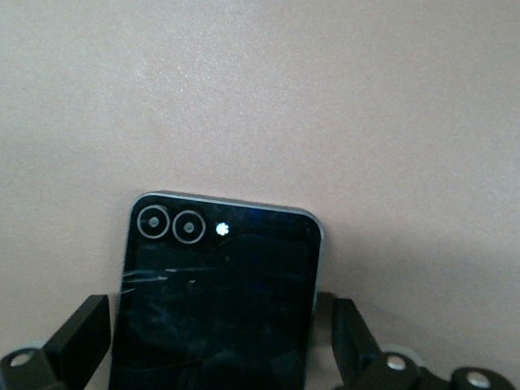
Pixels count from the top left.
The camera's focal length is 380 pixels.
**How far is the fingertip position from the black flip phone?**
1.0 in.

